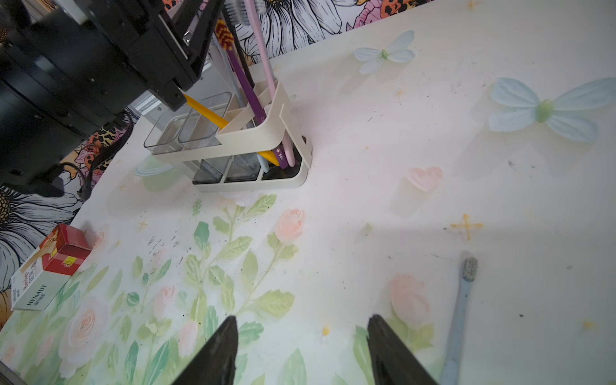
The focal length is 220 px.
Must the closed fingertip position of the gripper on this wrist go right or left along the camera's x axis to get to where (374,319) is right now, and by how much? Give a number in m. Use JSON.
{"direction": "right", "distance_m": 0.031}

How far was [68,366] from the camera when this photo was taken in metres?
0.343

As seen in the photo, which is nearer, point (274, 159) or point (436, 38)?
point (274, 159)

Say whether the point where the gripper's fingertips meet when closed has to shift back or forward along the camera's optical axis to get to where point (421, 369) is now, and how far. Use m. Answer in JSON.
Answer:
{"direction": "back", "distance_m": 0.029}

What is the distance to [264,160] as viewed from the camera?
33.0 cm

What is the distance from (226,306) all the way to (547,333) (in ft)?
1.032

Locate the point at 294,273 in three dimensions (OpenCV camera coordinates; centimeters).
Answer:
(-1.0, 8.3, 26.6)

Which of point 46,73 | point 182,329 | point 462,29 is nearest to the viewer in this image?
point 46,73

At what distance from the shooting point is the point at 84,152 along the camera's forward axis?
25.45 inches

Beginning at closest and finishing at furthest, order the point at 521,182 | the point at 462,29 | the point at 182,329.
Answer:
the point at 521,182, the point at 182,329, the point at 462,29

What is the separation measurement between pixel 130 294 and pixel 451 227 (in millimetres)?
477

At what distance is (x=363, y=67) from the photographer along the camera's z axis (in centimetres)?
38.9

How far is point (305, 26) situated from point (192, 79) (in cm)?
43.6

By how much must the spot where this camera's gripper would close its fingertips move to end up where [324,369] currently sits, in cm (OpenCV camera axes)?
(2.1, 10.4, 11.6)

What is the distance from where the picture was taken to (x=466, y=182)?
238 millimetres

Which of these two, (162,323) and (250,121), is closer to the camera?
(250,121)

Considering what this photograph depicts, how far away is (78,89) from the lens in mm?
140

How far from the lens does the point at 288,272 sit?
27.0 centimetres

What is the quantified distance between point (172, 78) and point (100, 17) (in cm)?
4.4

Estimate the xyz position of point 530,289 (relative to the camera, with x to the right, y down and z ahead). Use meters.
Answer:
(0.193, 0.070, 0.182)

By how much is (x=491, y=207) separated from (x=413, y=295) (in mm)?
116

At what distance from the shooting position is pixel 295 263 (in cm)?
27.1

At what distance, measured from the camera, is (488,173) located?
0.234 meters

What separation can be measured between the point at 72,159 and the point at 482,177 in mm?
951

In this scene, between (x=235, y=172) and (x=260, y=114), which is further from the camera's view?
(x=235, y=172)

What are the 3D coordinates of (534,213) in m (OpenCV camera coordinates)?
(0.220, 0.010, 0.203)

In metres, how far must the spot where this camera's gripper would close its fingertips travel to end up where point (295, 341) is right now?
0.164
